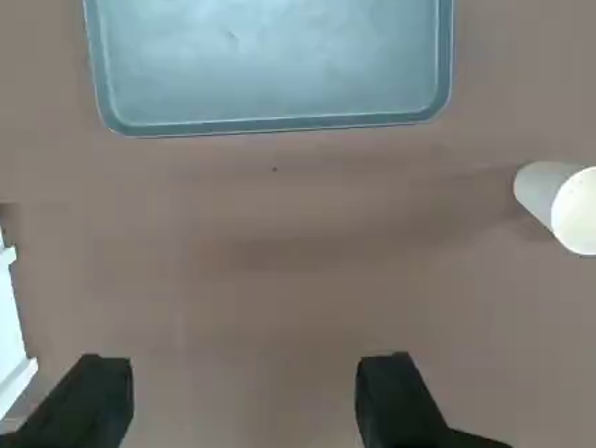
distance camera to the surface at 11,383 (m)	0.546
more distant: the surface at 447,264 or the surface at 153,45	surface at 447,264
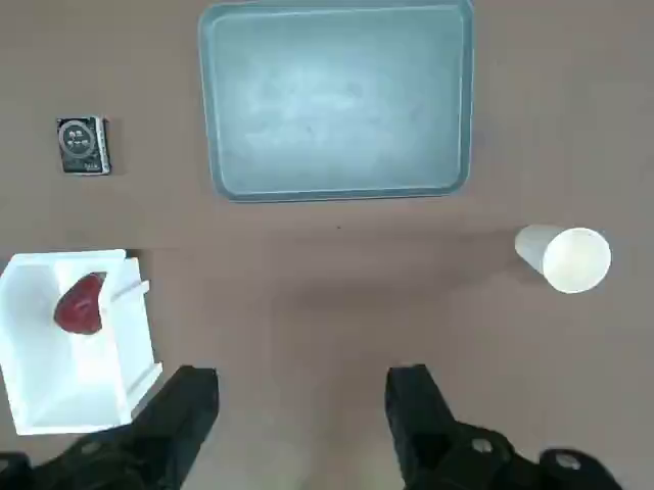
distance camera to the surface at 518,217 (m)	0.552
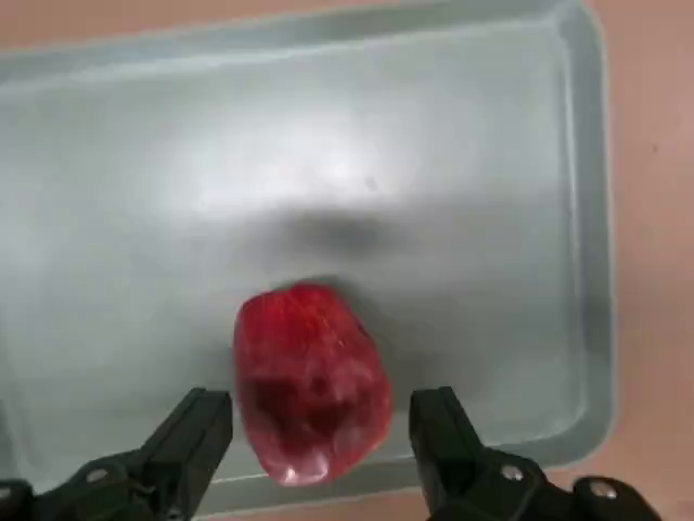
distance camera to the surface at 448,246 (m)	0.228
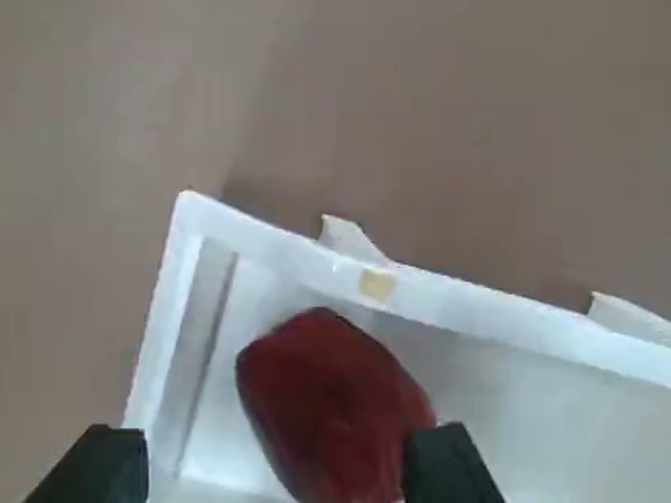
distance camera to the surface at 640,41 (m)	0.272
